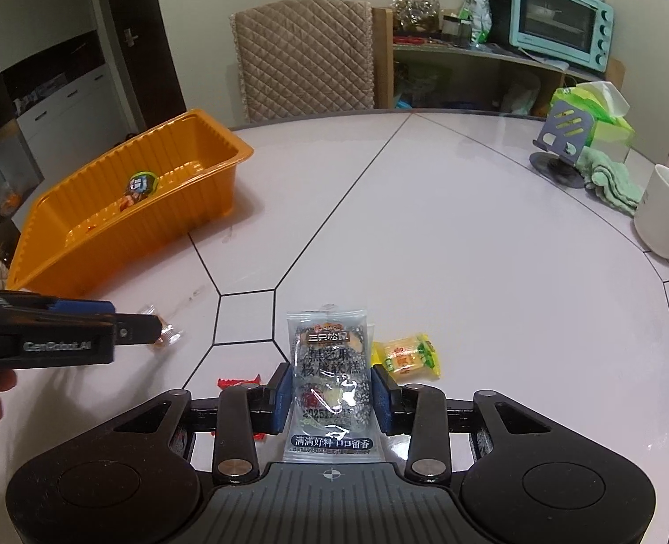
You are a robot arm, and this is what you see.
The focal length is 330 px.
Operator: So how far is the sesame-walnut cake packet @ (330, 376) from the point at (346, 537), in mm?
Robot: 95
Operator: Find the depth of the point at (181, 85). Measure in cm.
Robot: 109.3
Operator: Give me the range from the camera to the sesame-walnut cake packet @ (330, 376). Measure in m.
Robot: 0.133
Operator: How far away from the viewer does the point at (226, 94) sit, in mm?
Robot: 1155
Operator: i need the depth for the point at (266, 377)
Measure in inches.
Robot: 8.0
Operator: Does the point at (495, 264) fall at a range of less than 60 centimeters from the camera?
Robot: Yes
